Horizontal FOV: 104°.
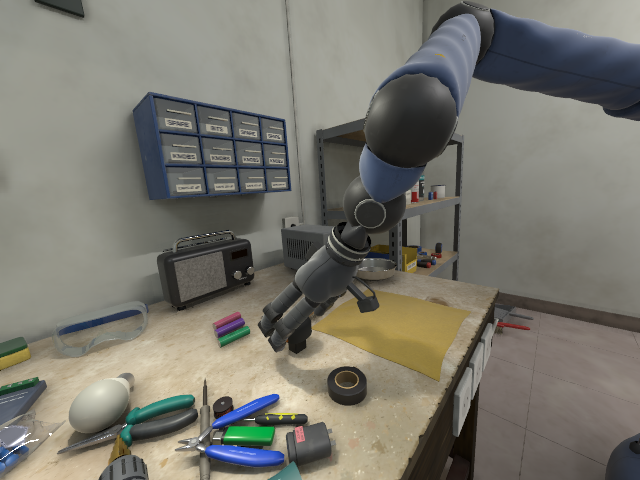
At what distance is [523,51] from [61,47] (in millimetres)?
990

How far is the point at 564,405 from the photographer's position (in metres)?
1.029

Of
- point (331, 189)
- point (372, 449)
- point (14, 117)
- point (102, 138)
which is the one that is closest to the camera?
point (372, 449)

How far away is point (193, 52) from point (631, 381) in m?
2.181

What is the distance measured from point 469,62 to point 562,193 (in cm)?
181.9

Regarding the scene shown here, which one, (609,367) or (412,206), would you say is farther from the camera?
(609,367)

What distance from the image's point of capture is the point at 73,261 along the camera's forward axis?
24.33 inches

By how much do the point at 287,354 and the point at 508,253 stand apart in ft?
6.435

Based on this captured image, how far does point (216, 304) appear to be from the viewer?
2.301 feet

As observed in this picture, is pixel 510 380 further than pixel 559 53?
Yes

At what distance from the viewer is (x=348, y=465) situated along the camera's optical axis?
0.889 feet

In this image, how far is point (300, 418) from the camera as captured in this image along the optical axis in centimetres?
32.0

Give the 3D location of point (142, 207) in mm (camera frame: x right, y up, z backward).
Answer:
(-502, 92, -712)

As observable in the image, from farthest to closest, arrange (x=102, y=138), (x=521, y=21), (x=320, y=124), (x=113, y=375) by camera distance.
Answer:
(x=320, y=124), (x=102, y=138), (x=521, y=21), (x=113, y=375)

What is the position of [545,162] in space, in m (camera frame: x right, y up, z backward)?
(1.429, 0.491, -1.595)

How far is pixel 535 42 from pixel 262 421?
0.786 m

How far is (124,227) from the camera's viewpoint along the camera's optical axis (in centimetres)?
68.6

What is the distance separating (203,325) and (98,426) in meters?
0.277

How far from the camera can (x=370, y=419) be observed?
32.3 centimetres

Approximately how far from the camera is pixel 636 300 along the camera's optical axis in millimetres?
1444

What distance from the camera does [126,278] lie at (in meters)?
0.699

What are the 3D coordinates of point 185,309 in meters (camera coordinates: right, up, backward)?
(-0.365, -0.188, -0.682)

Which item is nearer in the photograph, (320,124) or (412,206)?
(412,206)
